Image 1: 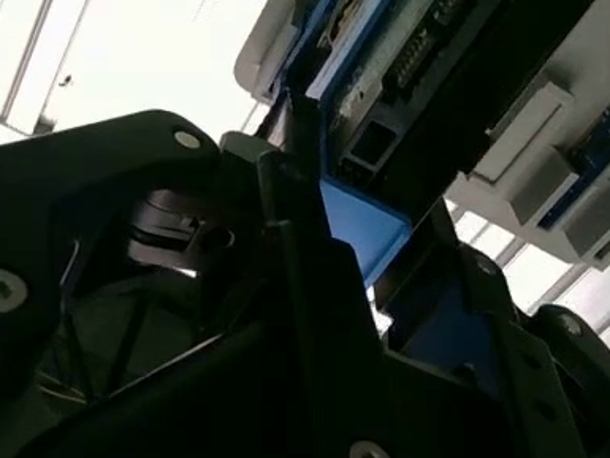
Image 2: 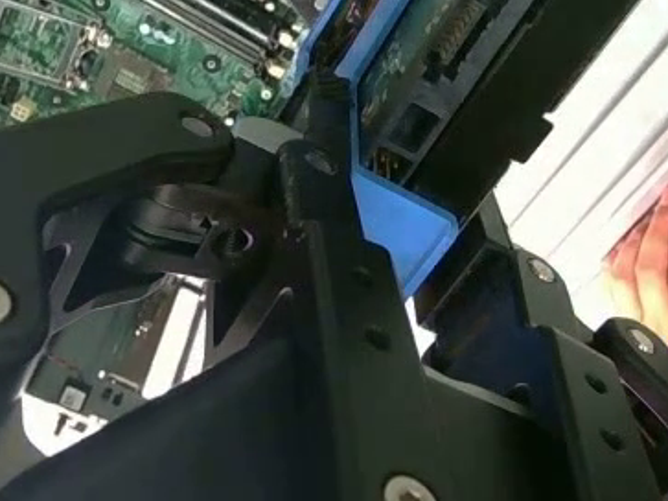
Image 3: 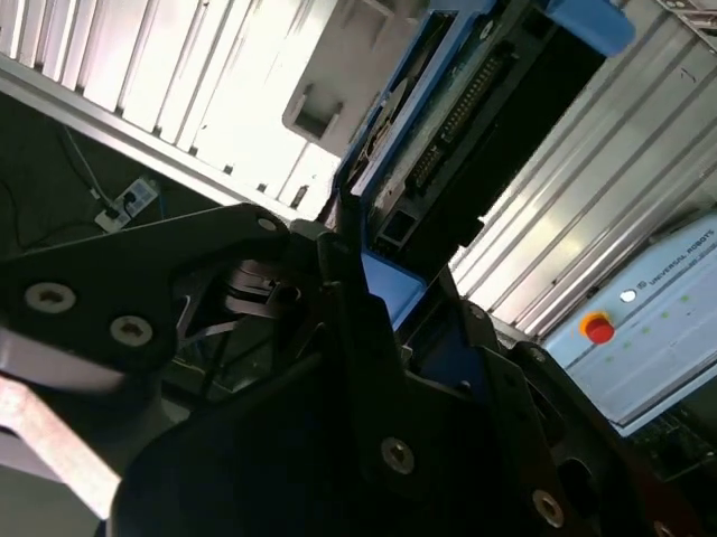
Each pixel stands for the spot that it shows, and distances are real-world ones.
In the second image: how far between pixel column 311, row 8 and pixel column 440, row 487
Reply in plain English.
From pixel column 311, row 8 to pixel column 440, row 487 it is 32.6 cm.
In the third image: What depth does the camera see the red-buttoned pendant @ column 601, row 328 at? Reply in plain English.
The estimated depth of the red-buttoned pendant @ column 601, row 328 from the camera is 52.0 cm.
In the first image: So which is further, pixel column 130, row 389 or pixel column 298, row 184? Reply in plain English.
Comparing how far pixel column 130, row 389 and pixel column 298, row 184 are from the camera, the farther is pixel column 298, row 184.
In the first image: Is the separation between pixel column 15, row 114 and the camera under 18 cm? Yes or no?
no
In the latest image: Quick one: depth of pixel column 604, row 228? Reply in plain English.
The photo places pixel column 604, row 228 at a depth of 50.4 cm.
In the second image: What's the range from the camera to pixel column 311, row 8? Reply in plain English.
Looking through the camera, pixel column 311, row 8 is about 36.0 cm away.
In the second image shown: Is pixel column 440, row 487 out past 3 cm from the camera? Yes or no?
yes
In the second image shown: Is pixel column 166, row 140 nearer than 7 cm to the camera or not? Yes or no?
no
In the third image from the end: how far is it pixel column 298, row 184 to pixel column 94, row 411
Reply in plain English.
The actual distance between pixel column 298, row 184 and pixel column 94, row 411 is close to 5.5 cm.
